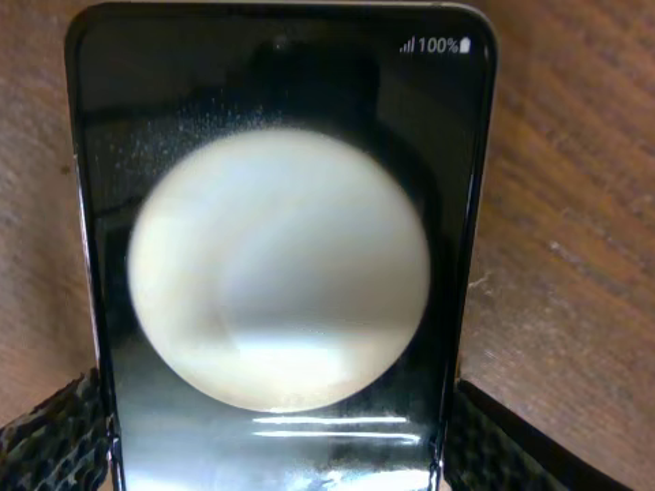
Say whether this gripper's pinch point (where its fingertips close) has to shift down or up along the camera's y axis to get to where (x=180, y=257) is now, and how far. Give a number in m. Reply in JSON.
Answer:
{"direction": "up", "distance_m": 0.032}

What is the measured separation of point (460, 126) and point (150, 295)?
2.78 inches

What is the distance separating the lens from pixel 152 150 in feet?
0.273

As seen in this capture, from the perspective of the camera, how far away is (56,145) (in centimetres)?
9.0

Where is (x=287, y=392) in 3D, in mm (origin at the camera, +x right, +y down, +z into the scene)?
(-9, 32, 96)

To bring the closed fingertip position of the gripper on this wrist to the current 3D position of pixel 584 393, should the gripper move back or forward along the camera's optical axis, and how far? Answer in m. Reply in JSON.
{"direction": "forward", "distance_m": 0.020}

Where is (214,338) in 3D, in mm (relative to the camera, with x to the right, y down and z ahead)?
(-24, 20, 91)

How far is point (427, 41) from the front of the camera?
3.27 inches

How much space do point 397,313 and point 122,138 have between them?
65mm

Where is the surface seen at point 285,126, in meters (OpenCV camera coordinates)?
(-0.008, -0.023, 0.084)

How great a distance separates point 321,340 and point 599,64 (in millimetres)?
80

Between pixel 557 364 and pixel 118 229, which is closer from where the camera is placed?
pixel 118 229

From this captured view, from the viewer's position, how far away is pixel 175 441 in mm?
99

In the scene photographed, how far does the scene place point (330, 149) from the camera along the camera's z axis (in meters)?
0.085

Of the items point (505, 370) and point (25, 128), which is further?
point (505, 370)

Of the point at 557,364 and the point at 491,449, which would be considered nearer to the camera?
the point at 491,449

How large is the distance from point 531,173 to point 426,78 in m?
0.034

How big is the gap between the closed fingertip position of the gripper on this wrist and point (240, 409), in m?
0.010

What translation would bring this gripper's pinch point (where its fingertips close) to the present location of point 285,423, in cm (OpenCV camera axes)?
(0.1, 0.6, 0.5)

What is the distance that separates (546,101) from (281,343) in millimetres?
75

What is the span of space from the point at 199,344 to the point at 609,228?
9.4cm

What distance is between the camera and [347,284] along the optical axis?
3.56 inches

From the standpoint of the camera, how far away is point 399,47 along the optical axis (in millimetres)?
83

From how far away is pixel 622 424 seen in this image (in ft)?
0.385

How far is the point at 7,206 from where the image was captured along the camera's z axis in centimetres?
9.2
